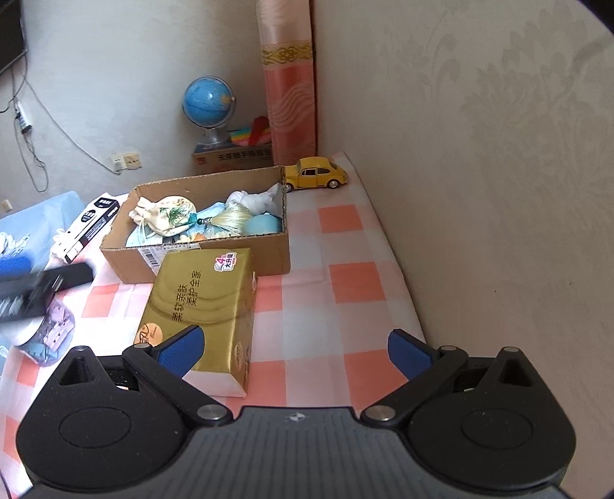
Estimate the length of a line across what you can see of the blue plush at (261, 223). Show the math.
True size ≈ 4.1 cm
Endpoints: (245, 225), (281, 222)
Size in pixels = √((281 - 245)² + (225 - 222)²) = 36 px
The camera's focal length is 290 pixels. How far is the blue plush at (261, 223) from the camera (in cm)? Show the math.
Distance from the camera = focal length × true size / size in pixels = 290 × 4.1 / 36 = 33.0 cm
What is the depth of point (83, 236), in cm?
39.3
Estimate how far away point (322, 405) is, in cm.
22.6
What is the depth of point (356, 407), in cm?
22.2
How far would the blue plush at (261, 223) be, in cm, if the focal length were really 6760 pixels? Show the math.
Distance from the camera = focal length × true size / size in pixels = 6760 × 4.1 / 36 = 769.9 cm
